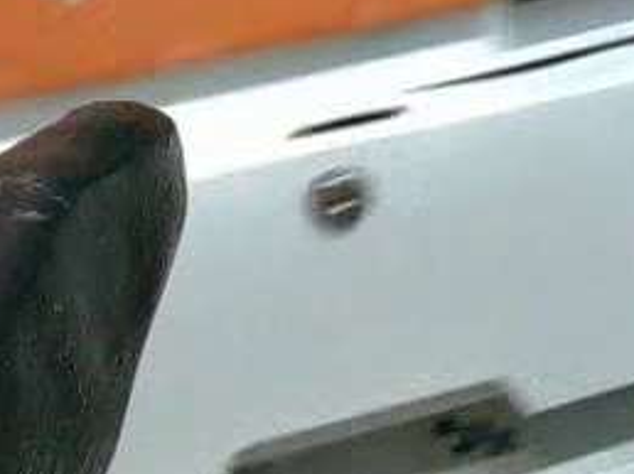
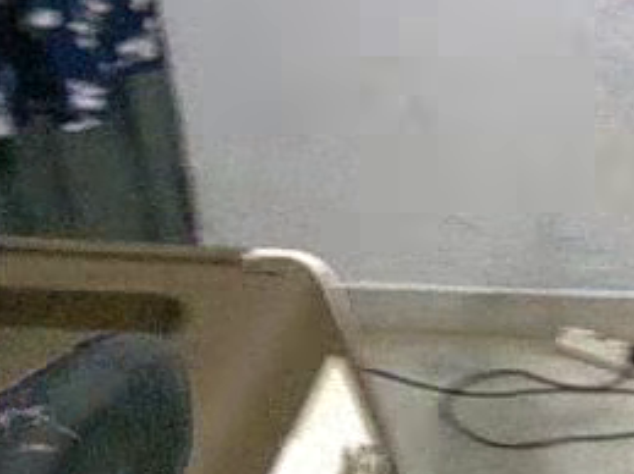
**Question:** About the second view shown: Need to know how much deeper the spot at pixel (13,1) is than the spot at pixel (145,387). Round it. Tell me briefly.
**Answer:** Estimated 32 inches.

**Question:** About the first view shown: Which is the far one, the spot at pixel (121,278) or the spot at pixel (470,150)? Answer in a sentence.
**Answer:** The spot at pixel (470,150) is farther.

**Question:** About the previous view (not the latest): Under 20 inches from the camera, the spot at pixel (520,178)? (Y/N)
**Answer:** Y

